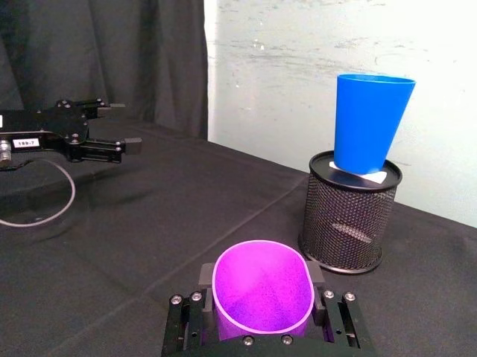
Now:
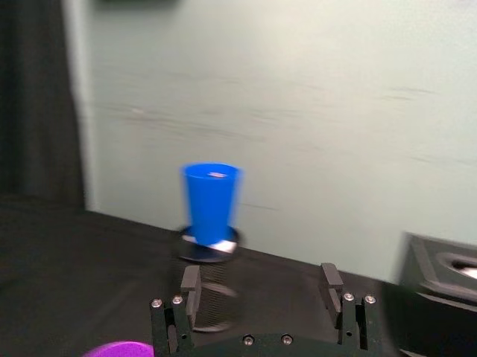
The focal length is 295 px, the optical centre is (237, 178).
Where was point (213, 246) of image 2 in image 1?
[363, 175]
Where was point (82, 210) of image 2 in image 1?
[206, 141]
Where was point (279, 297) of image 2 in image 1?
[428, 254]
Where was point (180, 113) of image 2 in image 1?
[308, 47]
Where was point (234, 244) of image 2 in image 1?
[391, 176]
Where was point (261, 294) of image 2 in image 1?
[403, 246]
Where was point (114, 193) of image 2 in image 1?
[230, 134]
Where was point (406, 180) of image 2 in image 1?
out of view
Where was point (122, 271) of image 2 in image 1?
[245, 199]
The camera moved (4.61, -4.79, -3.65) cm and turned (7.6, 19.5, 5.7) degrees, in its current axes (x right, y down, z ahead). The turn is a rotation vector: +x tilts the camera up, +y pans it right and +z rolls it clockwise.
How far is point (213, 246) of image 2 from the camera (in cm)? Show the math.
Match in image 1: (363, 175)
Lens distortion: small
With the camera's turn undone = (363, 175) rotated by (-7.6, -19.5, -5.7) degrees = (257, 206)
Parallax in x = 257 - 213 = 44 px
Pixels from centre = 257 - 237 = 20 px
Depth = (focal length * move right - pixels from centre * move ahead) / parallax = (295 * 4.61 - 20 * (-3.65)) / 44 = (1359.95 - (-73)) / 44 = 1432.95 / 44 = 32.6 cm
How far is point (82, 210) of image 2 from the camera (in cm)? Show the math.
Match in image 1: (206, 141)
Lens distortion: small
With the camera's turn undone = (206, 141) rotated by (-7.6, -19.5, -5.7) degrees = (95, 188)
Parallax in y = 188 - 210 = -22 px
Pixels from centre = 188 - 178 = 10 px
Depth = (focal length * move down - pixels from centre * move ahead) / parallax = (295 * (-4.79) - 10 * (-3.65)) / (-22) = (-1413.05 - (-36.5)) / (-22) = -1376.55 / (-22) = 62.6 cm
